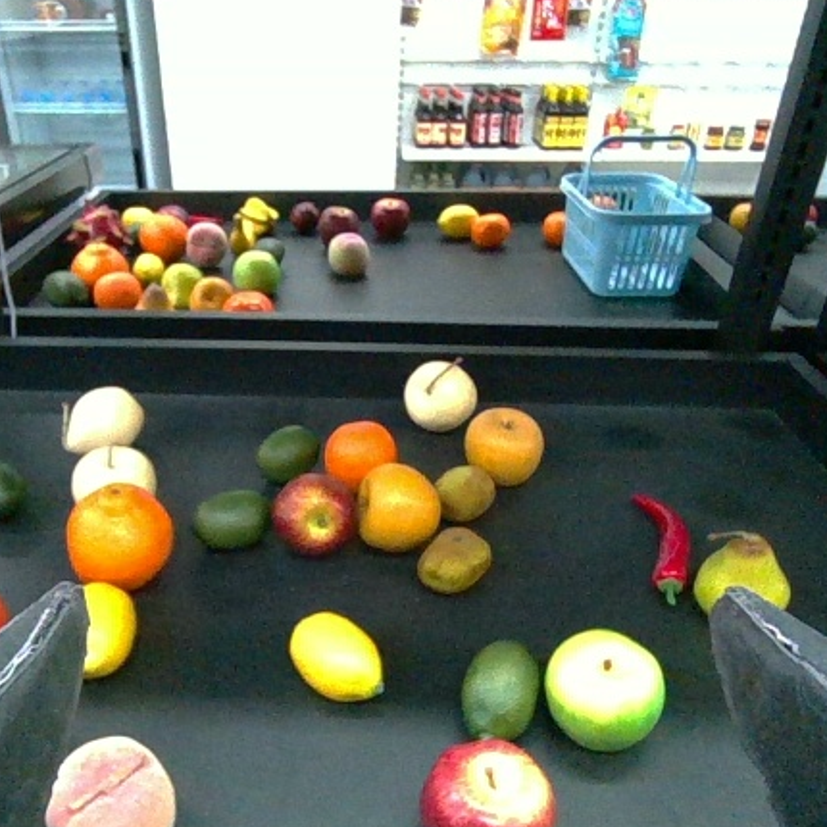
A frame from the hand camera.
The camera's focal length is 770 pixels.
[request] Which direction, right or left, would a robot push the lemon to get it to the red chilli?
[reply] Right
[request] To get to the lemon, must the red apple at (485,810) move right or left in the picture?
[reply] Left
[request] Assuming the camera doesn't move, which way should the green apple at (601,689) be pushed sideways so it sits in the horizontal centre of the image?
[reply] Left
